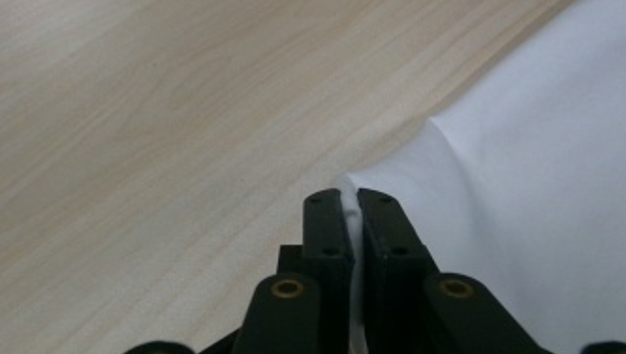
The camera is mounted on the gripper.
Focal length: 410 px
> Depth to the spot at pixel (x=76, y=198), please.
6.6 inches.
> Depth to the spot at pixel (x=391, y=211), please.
3.7 inches.
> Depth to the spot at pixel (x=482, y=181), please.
6.7 inches.
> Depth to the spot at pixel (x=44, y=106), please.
7.1 inches.
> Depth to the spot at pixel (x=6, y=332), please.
6.0 inches.
